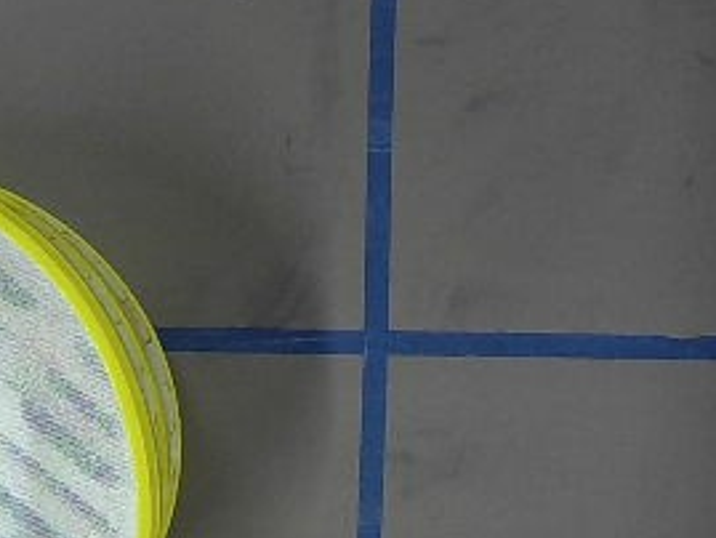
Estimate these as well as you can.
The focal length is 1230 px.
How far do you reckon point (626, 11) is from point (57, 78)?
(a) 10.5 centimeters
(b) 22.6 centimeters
b
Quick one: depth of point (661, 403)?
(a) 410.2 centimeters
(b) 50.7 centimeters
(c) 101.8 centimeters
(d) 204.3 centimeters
b
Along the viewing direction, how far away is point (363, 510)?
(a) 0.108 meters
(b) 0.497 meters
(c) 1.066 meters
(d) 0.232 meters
b
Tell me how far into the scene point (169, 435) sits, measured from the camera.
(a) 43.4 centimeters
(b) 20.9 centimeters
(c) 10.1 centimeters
a
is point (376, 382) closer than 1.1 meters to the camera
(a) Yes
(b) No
a
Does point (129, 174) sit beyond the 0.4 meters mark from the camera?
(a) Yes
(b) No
a
